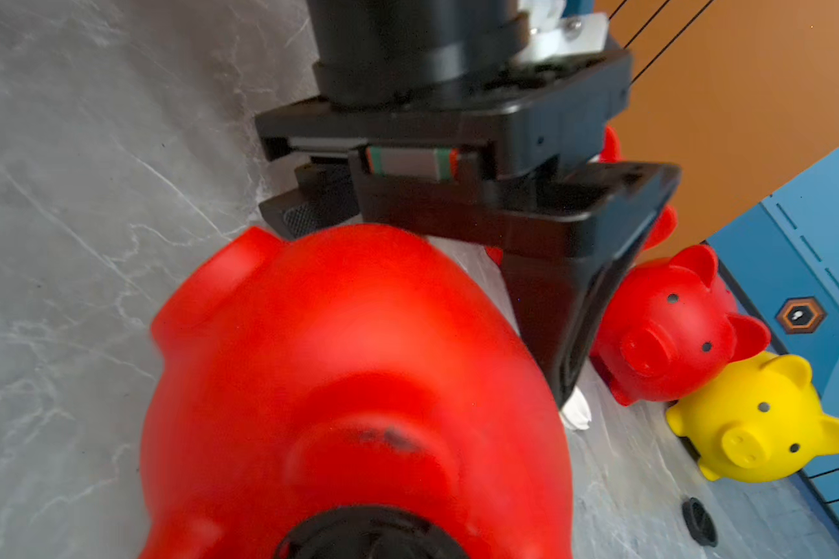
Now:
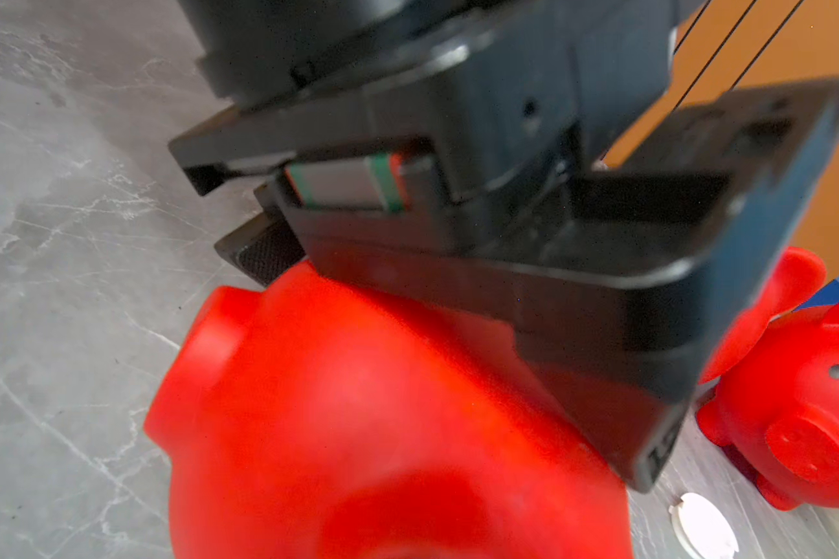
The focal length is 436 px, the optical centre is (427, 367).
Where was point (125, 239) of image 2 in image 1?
[100, 65]
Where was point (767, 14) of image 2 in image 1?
[674, 15]
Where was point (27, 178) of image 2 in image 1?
out of view
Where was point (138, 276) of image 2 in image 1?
[119, 105]
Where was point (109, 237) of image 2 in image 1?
[83, 58]
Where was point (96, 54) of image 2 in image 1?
out of view
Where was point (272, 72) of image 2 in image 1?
moved
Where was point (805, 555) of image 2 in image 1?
[632, 435]
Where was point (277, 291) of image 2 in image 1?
moved
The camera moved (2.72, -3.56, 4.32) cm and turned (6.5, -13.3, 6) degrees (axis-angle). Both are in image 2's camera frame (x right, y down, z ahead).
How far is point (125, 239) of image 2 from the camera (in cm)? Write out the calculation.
Same point in image 1: (100, 65)
Lens distortion: small, but non-square pixels can throw off triangulation
Estimated depth ~ 19.5 cm
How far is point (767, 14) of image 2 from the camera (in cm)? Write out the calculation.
Same point in image 1: (674, 15)
Lens distortion: small, but non-square pixels can throw off triangulation
Estimated depth ~ 42.7 cm
